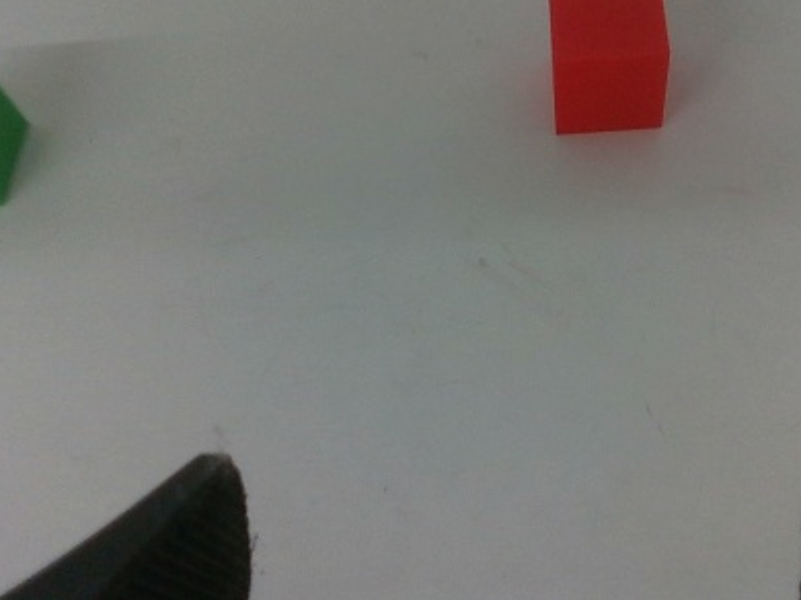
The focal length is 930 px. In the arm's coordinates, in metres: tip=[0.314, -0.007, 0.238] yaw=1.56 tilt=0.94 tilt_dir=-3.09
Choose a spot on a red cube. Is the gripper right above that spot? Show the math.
Red cube: pixel (608, 7)
Spot straight below the gripper: below the picture
Offset right in the picture ≈ 0.038 m
Offset up in the picture ≈ 0.284 m
Picture right, in the arm's axes = (cos(yaw), sin(yaw)) = (cos(1.56), sin(1.56)) = (0.011, 1.000)
Picture up, in the arm's axes = (-sin(yaw), cos(yaw)) = (-1.000, 0.011)
Move = offset right × picture right + offset up × picture up = 0.038 × (0.011, 1.000) + 0.284 × (-1.000, 0.011) = (-0.284, 0.041) m
Target = tip + move = (0.314, -0.007) + (-0.284, 0.041) = (0.030, 0.034) m
Length of the move = √((-0.284)² + 0.041²) = 0.287 m
Lined up (within 0.02 m)? 0.287 ≥ 0.02, so no
